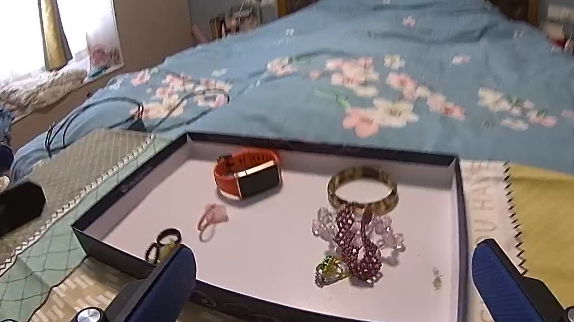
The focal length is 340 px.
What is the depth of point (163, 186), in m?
0.327
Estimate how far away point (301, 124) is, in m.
0.577
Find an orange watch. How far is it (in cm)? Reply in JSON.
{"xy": [247, 180], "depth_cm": 29.8}
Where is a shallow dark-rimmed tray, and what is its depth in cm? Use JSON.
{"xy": [275, 317], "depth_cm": 17.7}
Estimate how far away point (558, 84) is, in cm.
85.0
